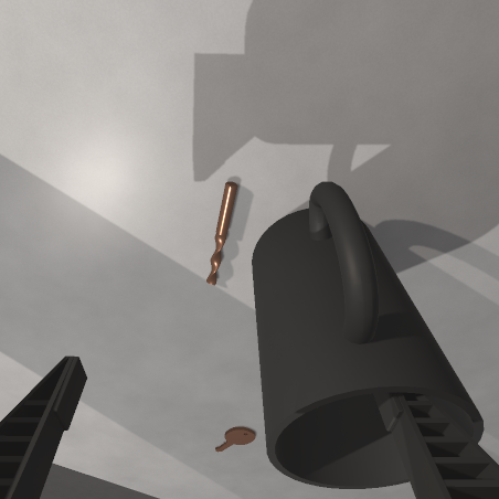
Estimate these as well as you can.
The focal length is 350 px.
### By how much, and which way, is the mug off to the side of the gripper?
Right by 3.6 centimetres.

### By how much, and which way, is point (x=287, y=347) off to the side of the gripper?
Right by 2.2 centimetres.

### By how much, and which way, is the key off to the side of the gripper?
Right by 1.1 centimetres.

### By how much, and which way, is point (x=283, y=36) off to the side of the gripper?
Right by 2.3 centimetres.

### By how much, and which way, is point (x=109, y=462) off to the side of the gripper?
Left by 12.4 centimetres.

